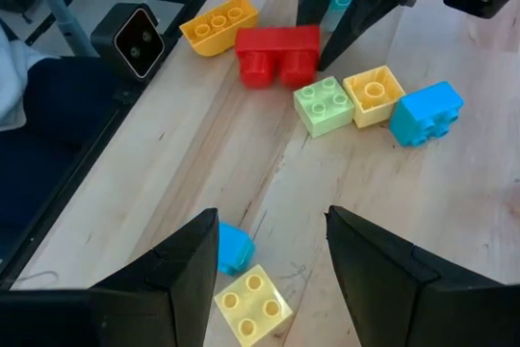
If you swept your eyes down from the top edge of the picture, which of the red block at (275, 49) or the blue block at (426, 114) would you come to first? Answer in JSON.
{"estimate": "the red block"}
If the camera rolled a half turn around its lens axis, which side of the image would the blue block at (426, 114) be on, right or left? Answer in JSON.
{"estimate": "left"}
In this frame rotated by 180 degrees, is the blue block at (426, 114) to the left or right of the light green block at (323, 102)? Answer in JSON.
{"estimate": "left"}
